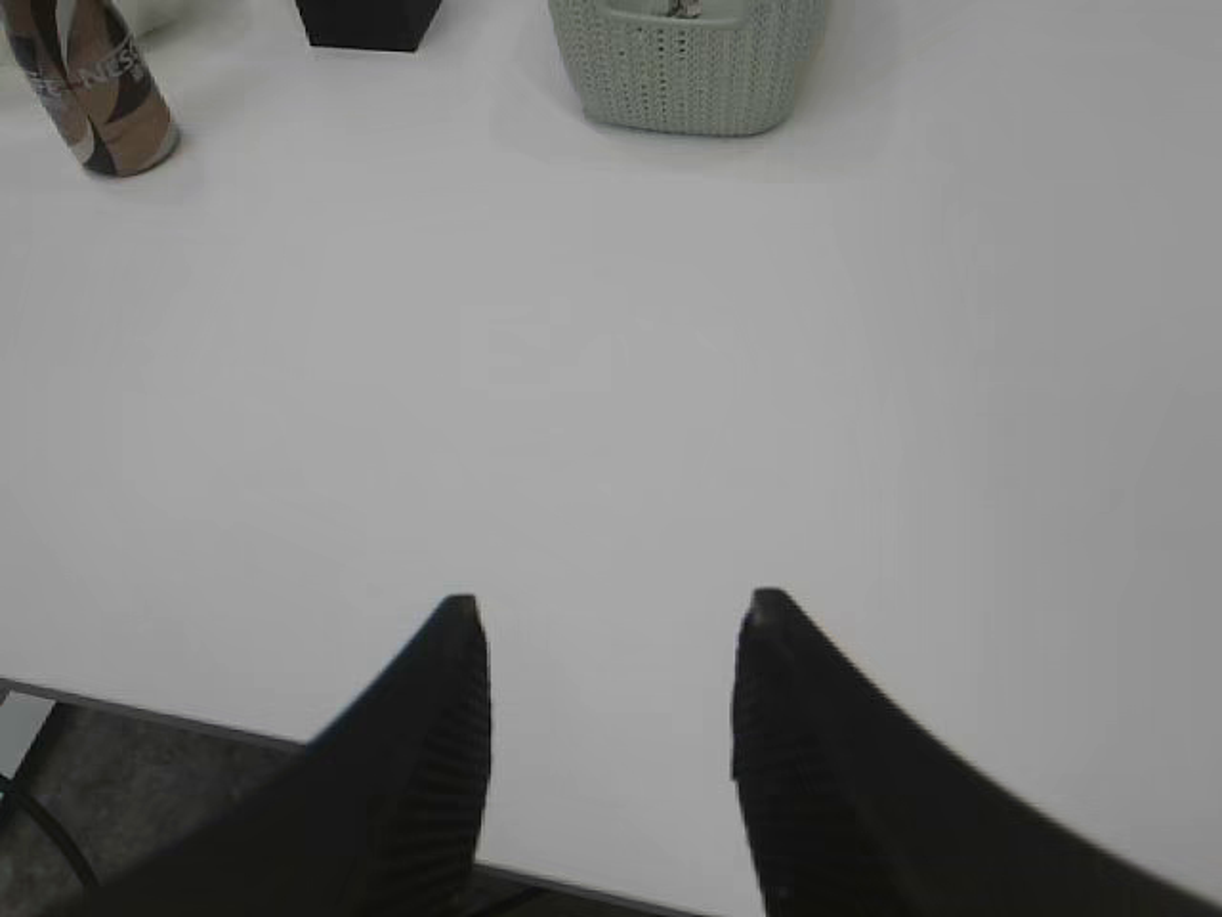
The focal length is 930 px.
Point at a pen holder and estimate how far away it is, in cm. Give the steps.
Location: (715, 75)
Edges: (566, 67), (799, 67)
Size in the image = 799 - 566 = 233 px
True size ≈ 12.5 cm
Distance = focal length · true size / size in the image = 930 · 12.5 / 233 = 49.9 cm
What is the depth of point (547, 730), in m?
0.336
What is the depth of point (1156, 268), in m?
0.449
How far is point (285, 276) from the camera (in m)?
0.482
